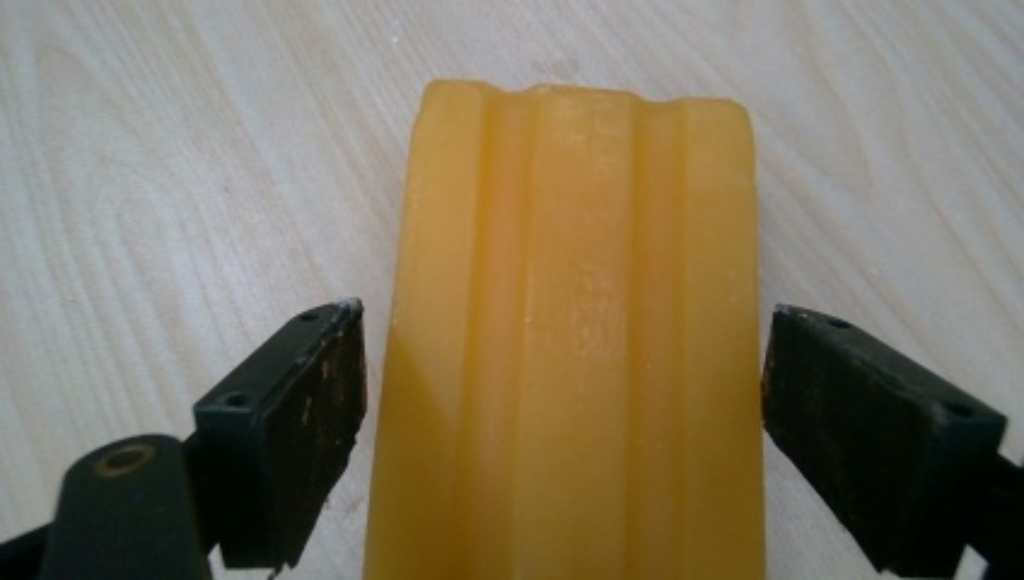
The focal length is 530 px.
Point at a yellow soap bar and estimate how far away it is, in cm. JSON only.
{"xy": [573, 327], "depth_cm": 10.2}
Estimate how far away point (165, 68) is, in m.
0.141
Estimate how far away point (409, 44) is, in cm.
14.3
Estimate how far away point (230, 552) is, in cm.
6.5
